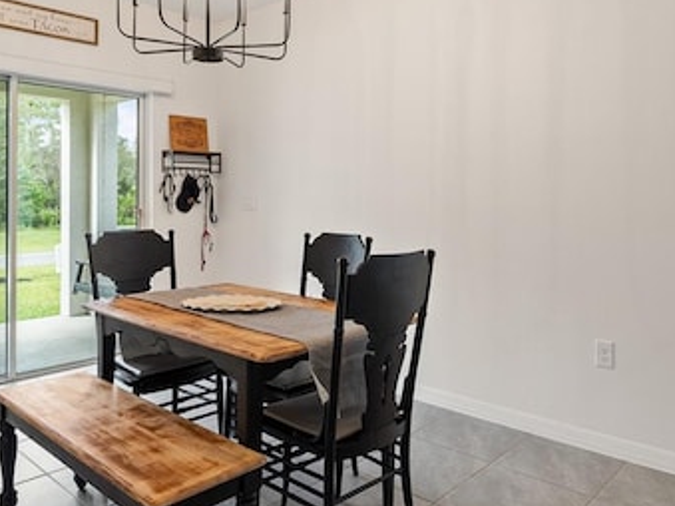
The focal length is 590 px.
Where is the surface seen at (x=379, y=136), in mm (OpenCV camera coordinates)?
(273, -756, 3695)

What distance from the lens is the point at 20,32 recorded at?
376 centimetres

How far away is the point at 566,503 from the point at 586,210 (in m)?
1.32

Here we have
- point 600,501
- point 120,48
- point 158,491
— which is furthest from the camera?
point 120,48

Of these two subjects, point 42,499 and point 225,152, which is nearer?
point 42,499

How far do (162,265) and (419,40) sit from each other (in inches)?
77.7

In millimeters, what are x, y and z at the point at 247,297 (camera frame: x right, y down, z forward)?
(-405, 195, 2728)

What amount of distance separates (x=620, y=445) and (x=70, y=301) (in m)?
3.67

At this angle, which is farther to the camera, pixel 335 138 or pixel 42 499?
pixel 335 138

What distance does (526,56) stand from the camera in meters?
2.96

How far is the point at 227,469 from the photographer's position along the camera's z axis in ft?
5.61

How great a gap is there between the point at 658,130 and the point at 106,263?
2702 mm

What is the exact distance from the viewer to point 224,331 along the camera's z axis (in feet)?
7.17

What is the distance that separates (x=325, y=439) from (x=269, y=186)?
2.84 m

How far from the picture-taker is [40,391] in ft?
7.83

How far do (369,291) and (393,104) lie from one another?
6.84 ft

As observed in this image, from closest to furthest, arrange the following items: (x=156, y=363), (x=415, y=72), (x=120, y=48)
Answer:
(x=156, y=363) → (x=415, y=72) → (x=120, y=48)

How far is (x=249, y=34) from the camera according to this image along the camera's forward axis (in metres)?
4.64

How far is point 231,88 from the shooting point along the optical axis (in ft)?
15.5

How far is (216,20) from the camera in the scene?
462 centimetres

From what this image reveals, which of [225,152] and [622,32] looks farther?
[225,152]

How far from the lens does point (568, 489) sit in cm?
253

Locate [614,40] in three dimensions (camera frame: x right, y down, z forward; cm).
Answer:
(132, -101, 266)
